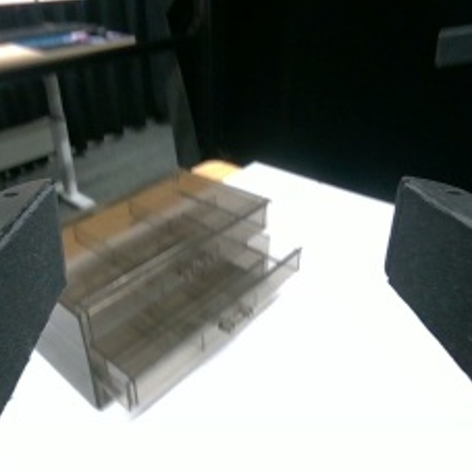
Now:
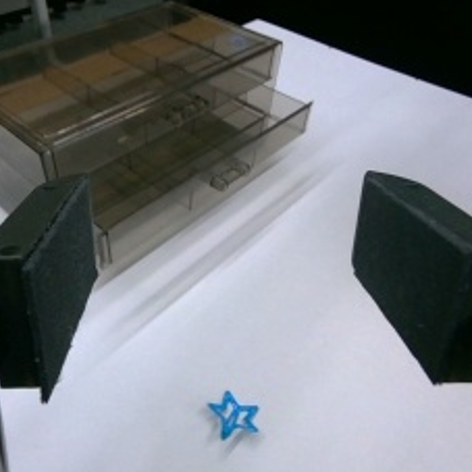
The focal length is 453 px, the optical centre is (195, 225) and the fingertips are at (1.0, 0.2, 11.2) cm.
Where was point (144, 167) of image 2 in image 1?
[161, 312]
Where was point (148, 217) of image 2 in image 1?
[168, 358]
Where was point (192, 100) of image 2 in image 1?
[200, 257]
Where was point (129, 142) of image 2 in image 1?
[149, 294]
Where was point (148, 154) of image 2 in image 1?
[165, 304]
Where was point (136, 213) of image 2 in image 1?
[159, 359]
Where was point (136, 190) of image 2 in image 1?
[157, 333]
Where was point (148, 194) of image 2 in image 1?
[168, 339]
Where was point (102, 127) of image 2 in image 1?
[128, 291]
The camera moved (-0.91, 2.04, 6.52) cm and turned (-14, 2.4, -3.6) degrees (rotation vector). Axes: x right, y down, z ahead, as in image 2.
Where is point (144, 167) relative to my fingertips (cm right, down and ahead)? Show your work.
Same point in image 1: (161, 312)
Lens distortion: small
Corrected for the turn = (161, 312) rotated by (14, -2.4, 3.6) degrees = (141, 198)
Parallax in y = 198 - 167 = 31 px
Pixels from centre = 198 - 225 = -27 px
Depth = (focal length · move down - pixels from centre · move ahead) / parallax = (453 · 2.04 - (-27) · 6.52) / 31 = (924.12 - (-176.04)) / 31 = 1100.16 / 31 = 35.5 cm
Right of the camera = (x - centre x) · depth / focal length = (144 - 195) · 35.5 / 453 = -4.0 cm
Down from the camera = (y - centre y) · depth / focal length = (167 - 225) · 35.5 / 453 = -4.5 cm
From the fingertips = (right, down, depth) - fingertips = (-4.0, -4.5, 35.5) - (1.0, 0.2, 11.2) = (-5.0, -4.7, 24.3) cm
If I closed now, would that point be between the fingertips? no
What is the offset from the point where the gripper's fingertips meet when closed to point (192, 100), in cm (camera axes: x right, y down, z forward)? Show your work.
Same point in image 1: (200, 257)
Lens distortion: small
Corrected for the turn = (200, 257) rotated by (14, -2.4, 3.6) degrees = (182, 145)
Parallax in y = 145 - 100 = 45 px
Pixels from centre = 145 - 225 = -80 px
Depth = (focal length · move down - pixels from centre · move ahead) / parallax = (453 · 2.04 - (-80) · 6.52) / 45 = (924.12 - (-521.6)) / 45 = 1445.72 / 45 = 32.1 cm
Right of the camera = (x - centre x) · depth / focal length = (192 - 195) · 32.1 / 453 = -0.2 cm
Down from the camera = (y - centre y) · depth / focal length = (100 - 225) · 32.1 / 453 = -8.9 cm
From the fingertips = (right, down, depth) - fingertips = (-0.2, -8.9, 32.1) - (1.0, 0.2, 11.2) = (-1.2, -9.1, 20.9) cm
If I closed now, would that point be between the fingertips? no
